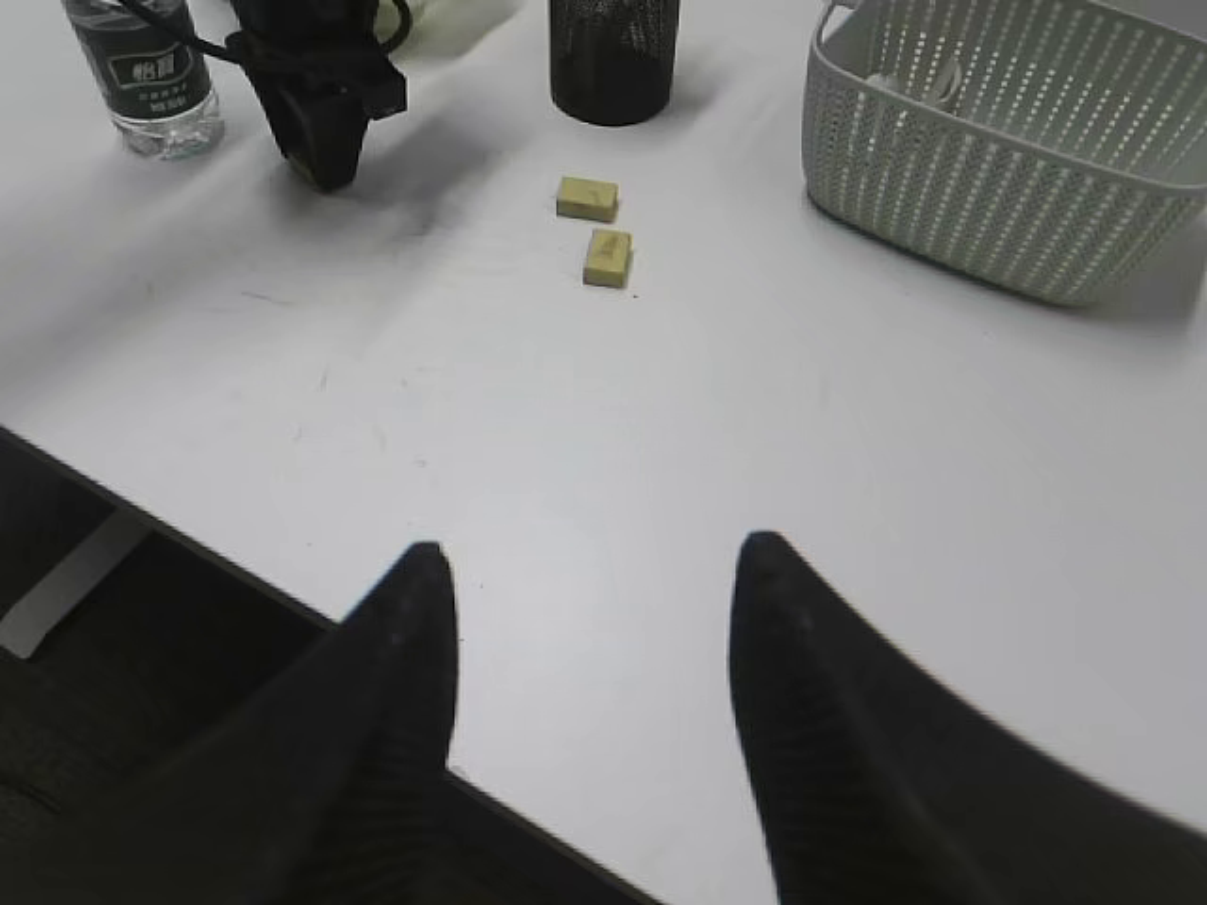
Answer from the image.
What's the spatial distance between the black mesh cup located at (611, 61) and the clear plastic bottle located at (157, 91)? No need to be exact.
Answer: 25 cm.
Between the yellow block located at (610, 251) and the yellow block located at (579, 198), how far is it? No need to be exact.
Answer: 4 cm.
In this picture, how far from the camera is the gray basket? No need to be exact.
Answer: 41 cm.
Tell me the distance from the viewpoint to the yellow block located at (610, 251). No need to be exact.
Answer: 48 cm.
